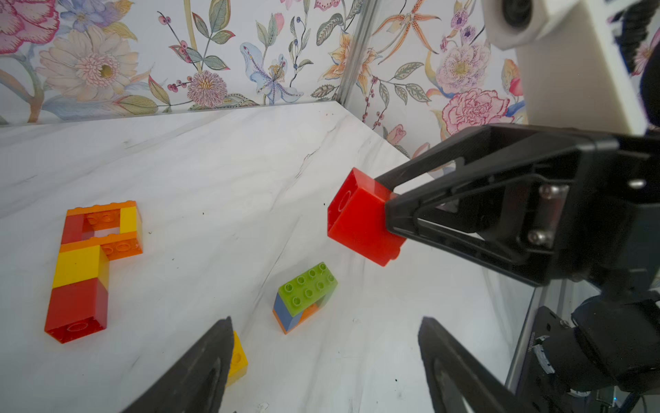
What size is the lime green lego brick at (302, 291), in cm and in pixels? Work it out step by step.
Real size ≈ 6.1 cm
Endpoints: (284, 303), (331, 273)
Size in pixels = √((331 − 284)² + (303 − 273)²) = 56 px
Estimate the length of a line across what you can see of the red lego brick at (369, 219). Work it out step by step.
Real size ≈ 4.2 cm
Endpoints: (334, 197), (404, 241)
Size in pixels = √((404 − 334)² + (241 − 197)²) = 83 px
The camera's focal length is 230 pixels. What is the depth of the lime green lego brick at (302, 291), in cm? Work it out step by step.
Distance from the camera = focal length × real size / size in pixels = 230 × 6.1 / 56 = 25.1 cm
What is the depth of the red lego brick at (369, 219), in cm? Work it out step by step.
Distance from the camera = focal length × real size / size in pixels = 230 × 4.2 / 83 = 11.6 cm
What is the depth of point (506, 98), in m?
0.54
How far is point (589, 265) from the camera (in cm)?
10.0
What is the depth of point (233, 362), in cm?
20.7
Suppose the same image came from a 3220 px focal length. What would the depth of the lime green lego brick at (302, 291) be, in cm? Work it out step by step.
Distance from the camera = focal length × real size / size in pixels = 3220 × 6.1 / 56 = 350.8 cm
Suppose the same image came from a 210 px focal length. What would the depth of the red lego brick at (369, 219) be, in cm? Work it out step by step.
Distance from the camera = focal length × real size / size in pixels = 210 × 4.2 / 83 = 10.6 cm
